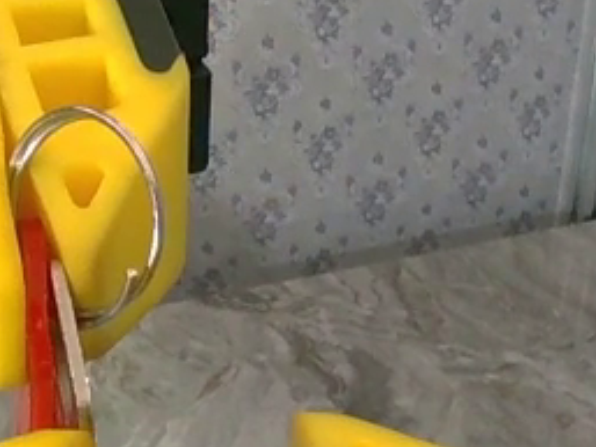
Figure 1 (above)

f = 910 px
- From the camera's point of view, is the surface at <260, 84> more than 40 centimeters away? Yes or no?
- yes
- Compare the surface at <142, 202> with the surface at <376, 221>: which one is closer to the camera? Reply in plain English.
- The surface at <142, 202>, by the look of it.
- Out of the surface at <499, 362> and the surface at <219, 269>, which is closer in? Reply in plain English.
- Closer: the surface at <499, 362>
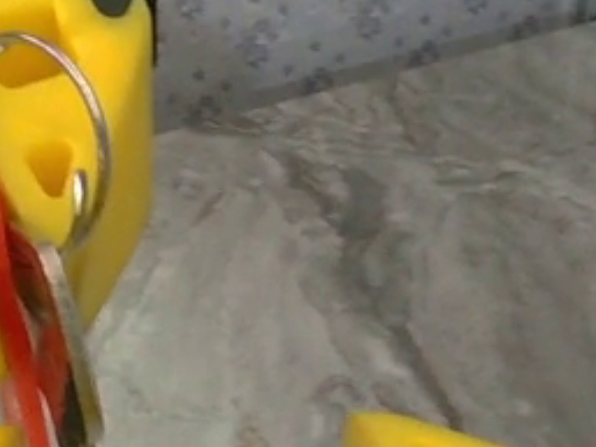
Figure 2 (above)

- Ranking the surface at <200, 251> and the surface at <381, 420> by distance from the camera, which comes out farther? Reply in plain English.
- The surface at <200, 251>, by depth.
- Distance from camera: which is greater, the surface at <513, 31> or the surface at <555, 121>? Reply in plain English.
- The surface at <513, 31> sits farther back.
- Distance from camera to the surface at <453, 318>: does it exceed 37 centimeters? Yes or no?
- yes
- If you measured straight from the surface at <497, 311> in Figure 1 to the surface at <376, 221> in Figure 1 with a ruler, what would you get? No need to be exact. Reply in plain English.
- Around 17 centimeters.
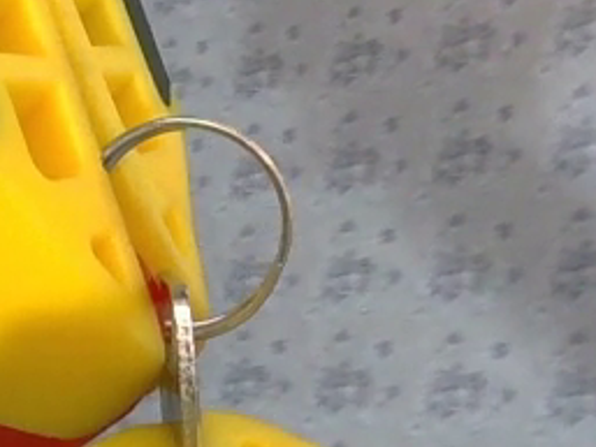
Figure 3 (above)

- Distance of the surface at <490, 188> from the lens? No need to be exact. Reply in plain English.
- Close to 70 centimeters.
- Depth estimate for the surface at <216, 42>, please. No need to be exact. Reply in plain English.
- The camera is 79 centimeters from the surface at <216, 42>.
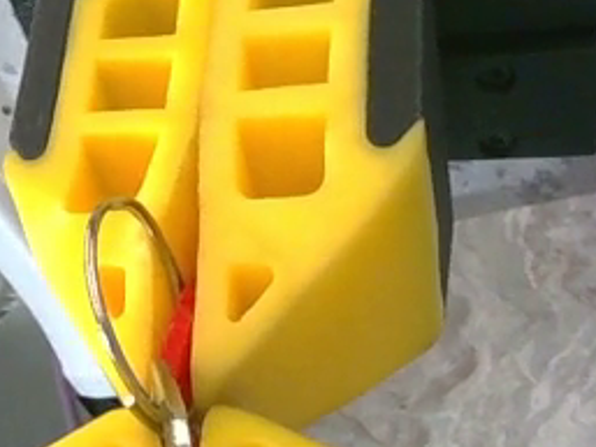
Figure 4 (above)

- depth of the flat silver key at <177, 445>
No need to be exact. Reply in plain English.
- I'd say 8 centimeters.
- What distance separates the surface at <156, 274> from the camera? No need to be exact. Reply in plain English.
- Depth: 10 centimeters.
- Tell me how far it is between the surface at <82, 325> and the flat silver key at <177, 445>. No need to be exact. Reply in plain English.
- That's roughly 2 centimeters.
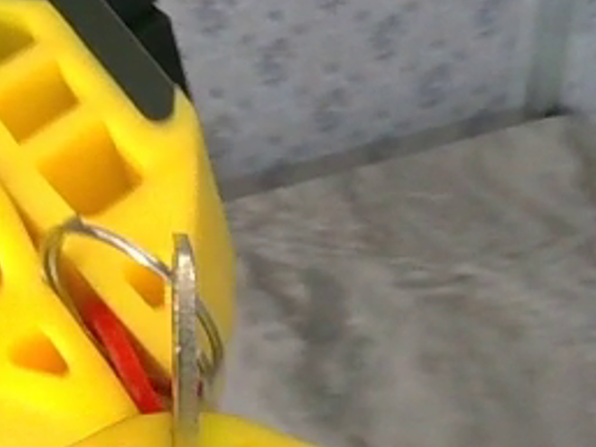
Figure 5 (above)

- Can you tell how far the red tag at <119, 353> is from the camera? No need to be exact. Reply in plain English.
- About 10 centimeters from the camera.
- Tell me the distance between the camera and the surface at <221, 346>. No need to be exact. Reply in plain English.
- The depth is 11 centimeters.
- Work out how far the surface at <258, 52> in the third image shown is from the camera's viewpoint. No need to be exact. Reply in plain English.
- Roughly 77 centimeters.
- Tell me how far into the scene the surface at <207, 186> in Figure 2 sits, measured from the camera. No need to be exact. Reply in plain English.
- 71 centimeters from the camera.
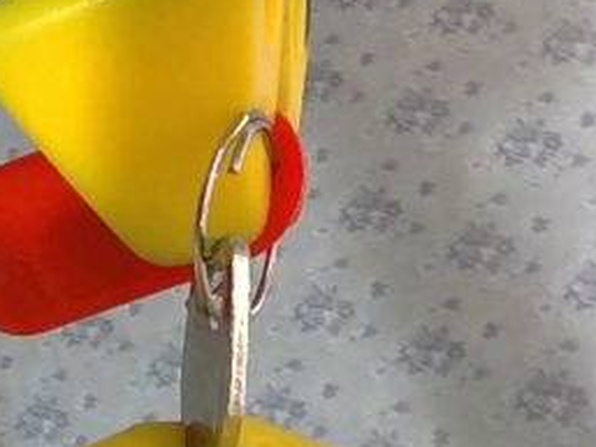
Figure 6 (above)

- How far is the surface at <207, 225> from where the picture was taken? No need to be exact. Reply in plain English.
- Close to 10 centimeters.
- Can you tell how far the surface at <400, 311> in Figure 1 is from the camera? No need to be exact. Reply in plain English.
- I'd say 80 centimeters.
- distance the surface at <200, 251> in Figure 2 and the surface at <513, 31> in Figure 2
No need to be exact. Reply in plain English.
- Looks like 47 centimeters.
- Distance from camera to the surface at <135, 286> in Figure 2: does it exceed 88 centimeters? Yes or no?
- no
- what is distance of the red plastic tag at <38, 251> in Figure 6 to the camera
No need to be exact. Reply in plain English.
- Depth: 11 centimeters.
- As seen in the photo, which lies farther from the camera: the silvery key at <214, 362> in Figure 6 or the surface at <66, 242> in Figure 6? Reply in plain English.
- The surface at <66, 242> in Figure 6 is further away.
